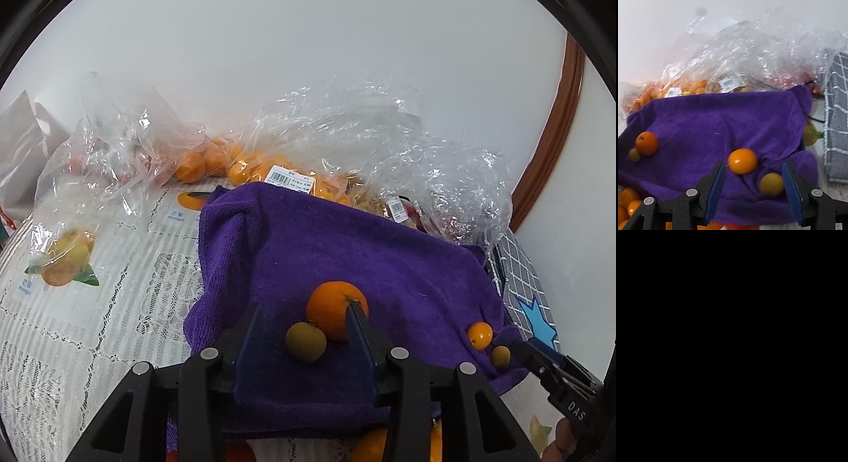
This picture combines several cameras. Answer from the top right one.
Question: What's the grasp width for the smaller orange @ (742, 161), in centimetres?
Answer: 3.5

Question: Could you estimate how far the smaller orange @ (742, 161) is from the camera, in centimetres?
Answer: 16.3

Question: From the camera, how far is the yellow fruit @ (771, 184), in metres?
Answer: 0.140

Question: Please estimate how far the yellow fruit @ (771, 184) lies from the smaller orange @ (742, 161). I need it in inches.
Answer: 1.7

